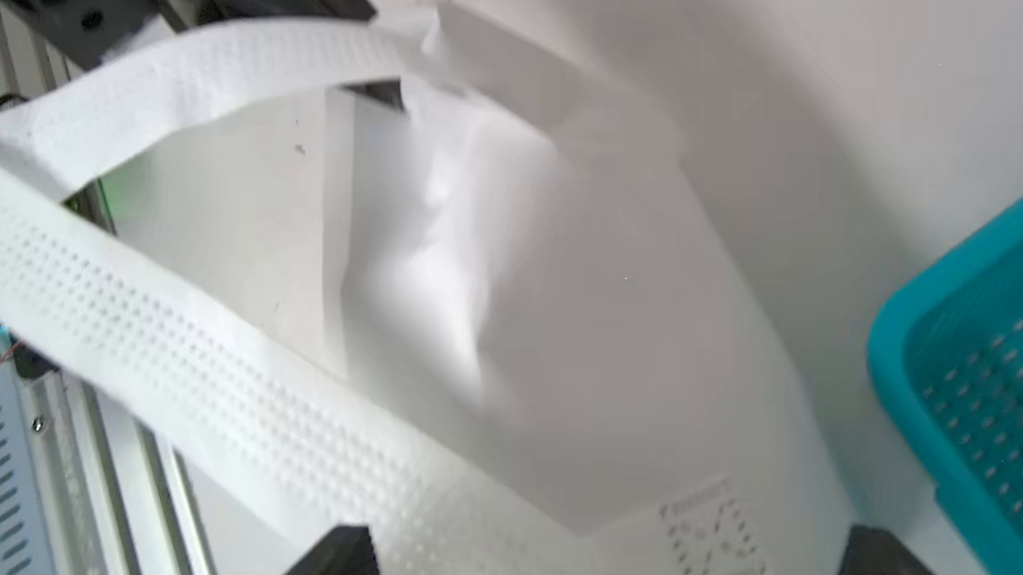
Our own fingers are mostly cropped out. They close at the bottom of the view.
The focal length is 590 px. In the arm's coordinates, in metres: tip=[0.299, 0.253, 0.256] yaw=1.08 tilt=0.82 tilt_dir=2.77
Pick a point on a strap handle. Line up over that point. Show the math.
Strap handle: pixel (187, 339)
Going straight down, the gripper lands at: (656, 485)
Offset right in the image ~ -0.079 m
Offset up in the image ~ 0.034 m
Image right, in the arm's axes = (cos(yaw), sin(yaw)) = (cos(1.08), sin(1.08)) = (0.471, 0.882)
Image up, in the arm's axes = (-sin(yaw), cos(yaw)) = (-0.882, 0.471)
Move = offset right * image right + offset up * image up = -0.079 * (0.471, 0.882) + 0.034 * (-0.882, 0.471) = (-0.067, -0.054) m
Goal = tip + move = (0.299, 0.253) + (-0.067, -0.054) = (0.232, 0.199) m
Length of the move = sqrt((-0.067)**2 + (-0.054)**2) = 0.086 m
Lined up to begin with (within 0.02 m)? 0.086 >= 0.02, so no
